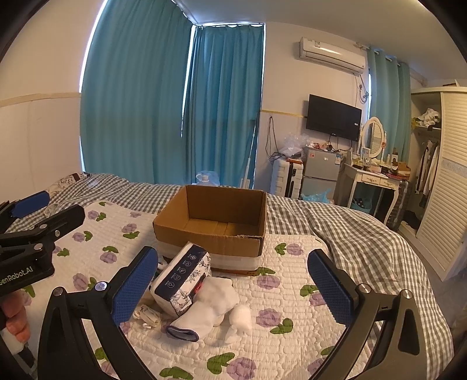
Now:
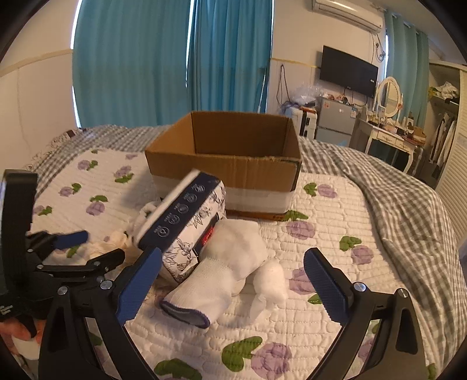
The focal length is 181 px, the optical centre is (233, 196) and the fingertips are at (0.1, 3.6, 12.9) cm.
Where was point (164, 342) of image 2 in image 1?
[167, 355]
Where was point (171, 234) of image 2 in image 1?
[175, 286]
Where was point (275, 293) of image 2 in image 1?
[243, 325]
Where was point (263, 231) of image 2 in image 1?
[238, 284]
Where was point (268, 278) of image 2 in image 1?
[238, 316]
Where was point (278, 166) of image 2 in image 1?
[247, 241]
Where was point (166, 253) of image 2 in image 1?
[173, 297]
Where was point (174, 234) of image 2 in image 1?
[177, 286]
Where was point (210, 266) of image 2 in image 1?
[199, 306]
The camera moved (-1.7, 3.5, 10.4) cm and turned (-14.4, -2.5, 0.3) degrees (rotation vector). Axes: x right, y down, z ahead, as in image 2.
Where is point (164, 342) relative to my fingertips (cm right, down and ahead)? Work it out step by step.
In image 1: (167, 355)
Lens distortion: too large to triangulate
Depth ~ 13.4 cm
Right of the camera ~ -7.3 cm
Down from the camera ~ 15.5 cm
Offset = (right, down, depth) - fingertips = (-7.3, 15.5, 13.4) - (0.1, 3.6, 12.9) = (-7.4, 11.9, 0.5) cm
Would closing now pinch that exact spot? no
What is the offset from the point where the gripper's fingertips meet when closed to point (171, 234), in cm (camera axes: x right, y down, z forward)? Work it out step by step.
In image 1: (175, 286)
Lens distortion: too large to triangulate
Depth ~ 14.8 cm
Right of the camera ~ -5.4 cm
Down from the camera ~ 3.4 cm
Offset = (right, down, depth) - fingertips = (-5.4, 3.4, 14.8) - (0.1, 3.6, 12.9) = (-5.5, -0.2, 1.9) cm
Would closing now pinch that exact spot? no
